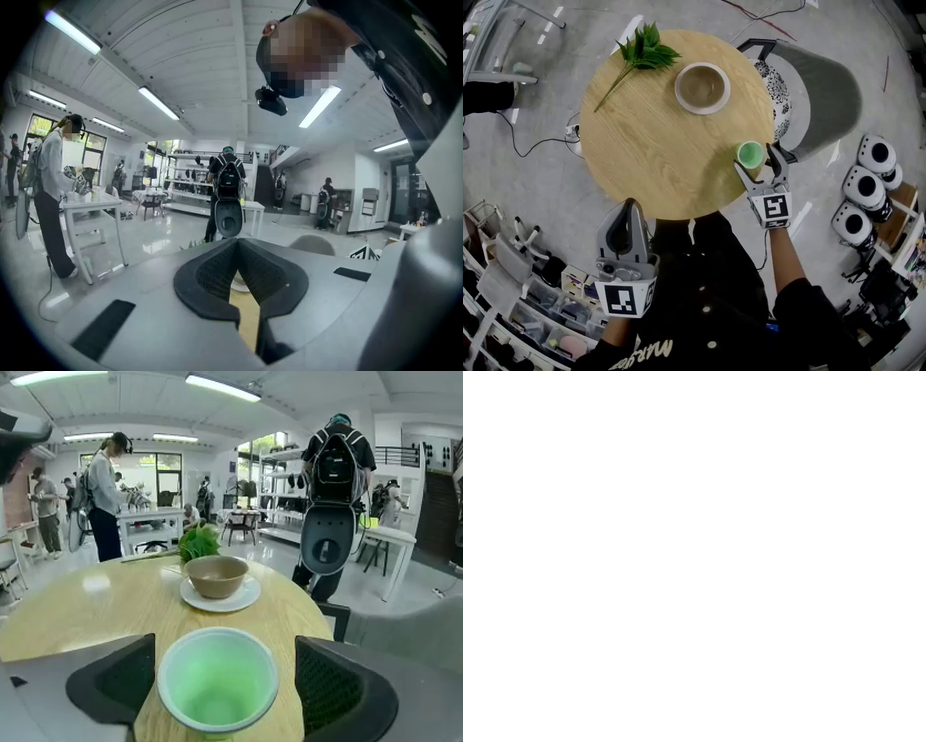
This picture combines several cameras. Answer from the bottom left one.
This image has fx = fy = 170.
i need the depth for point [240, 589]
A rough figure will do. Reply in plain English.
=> The camera is separated from point [240, 589] by 0.32 meters.
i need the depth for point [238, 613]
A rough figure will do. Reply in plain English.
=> The camera is separated from point [238, 613] by 0.26 meters.
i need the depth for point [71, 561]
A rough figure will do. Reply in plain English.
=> The camera is separated from point [71, 561] by 2.17 meters.
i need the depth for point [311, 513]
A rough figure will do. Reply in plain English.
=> The camera is separated from point [311, 513] by 0.99 meters.
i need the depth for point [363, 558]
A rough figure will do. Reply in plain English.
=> The camera is separated from point [363, 558] by 2.60 meters.
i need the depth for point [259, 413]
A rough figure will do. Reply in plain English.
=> The camera is separated from point [259, 413] by 3.03 meters.
